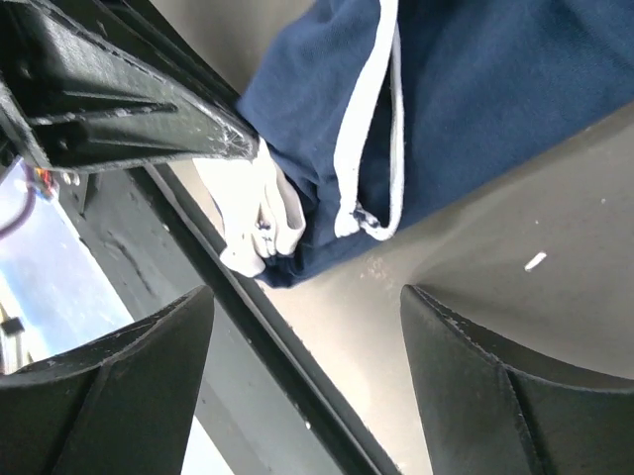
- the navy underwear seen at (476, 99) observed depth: 10.6 cm
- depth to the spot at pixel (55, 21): 11.5 cm
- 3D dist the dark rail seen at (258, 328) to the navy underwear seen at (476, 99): 18.1 cm
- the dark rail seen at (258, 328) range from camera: 23.9 cm
